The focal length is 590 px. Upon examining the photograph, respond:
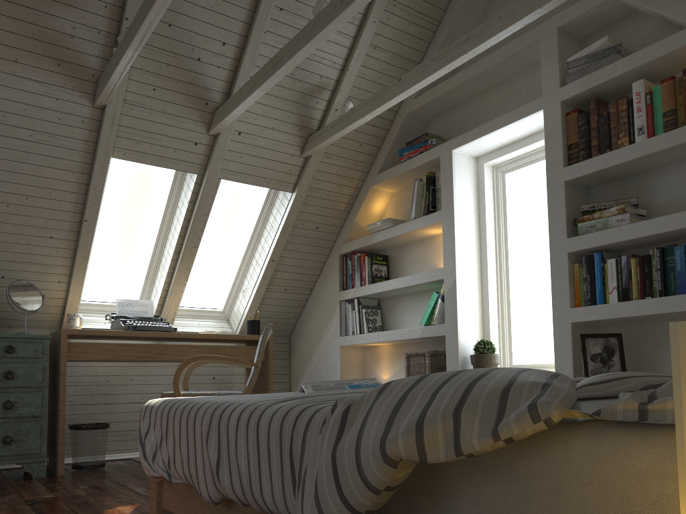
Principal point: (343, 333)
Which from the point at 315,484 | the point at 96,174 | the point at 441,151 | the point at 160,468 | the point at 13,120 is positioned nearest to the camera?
the point at 315,484

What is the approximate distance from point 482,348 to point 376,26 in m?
1.85

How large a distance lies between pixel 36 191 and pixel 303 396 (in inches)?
103

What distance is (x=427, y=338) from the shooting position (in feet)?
11.5

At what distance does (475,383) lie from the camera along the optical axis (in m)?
0.76

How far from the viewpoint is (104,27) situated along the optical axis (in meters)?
2.73

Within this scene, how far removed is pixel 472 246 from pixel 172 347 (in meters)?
1.91

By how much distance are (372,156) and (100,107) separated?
65.9 inches

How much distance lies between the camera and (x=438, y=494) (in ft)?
2.52

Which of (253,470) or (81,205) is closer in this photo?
(253,470)

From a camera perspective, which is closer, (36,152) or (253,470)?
(253,470)

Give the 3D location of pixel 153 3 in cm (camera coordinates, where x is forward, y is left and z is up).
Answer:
(215, 69, 121)

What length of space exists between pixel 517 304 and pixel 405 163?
1.11m

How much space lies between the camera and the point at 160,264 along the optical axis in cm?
392

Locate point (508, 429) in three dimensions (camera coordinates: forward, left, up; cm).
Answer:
(60, -17, -10)

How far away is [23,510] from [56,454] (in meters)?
0.95

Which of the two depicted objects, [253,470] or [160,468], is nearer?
[253,470]

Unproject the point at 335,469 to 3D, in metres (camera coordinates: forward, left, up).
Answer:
(0.73, 0.01, -0.17)

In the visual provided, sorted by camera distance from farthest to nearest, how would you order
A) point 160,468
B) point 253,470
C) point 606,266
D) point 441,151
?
point 441,151 → point 606,266 → point 160,468 → point 253,470

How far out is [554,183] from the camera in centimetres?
275

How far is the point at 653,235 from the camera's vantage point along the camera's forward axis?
2.39 m

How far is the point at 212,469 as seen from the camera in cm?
122

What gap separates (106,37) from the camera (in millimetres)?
2756
